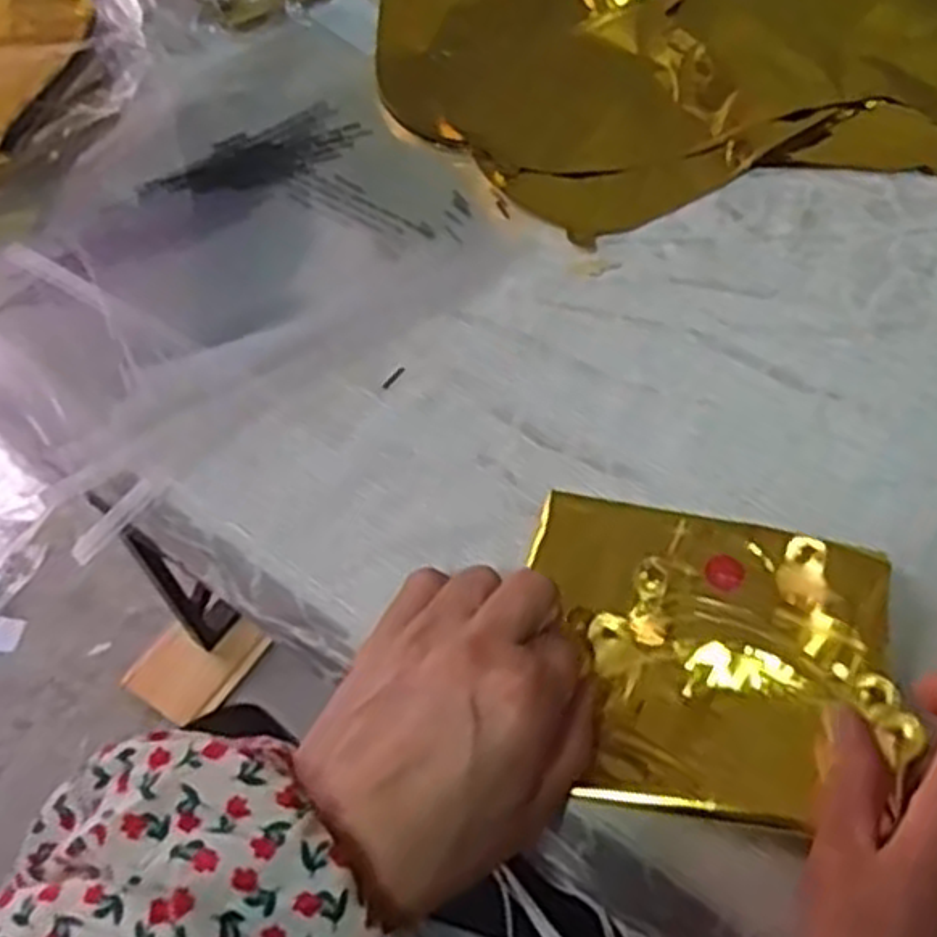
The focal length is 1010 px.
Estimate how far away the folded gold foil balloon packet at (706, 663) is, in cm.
36.9
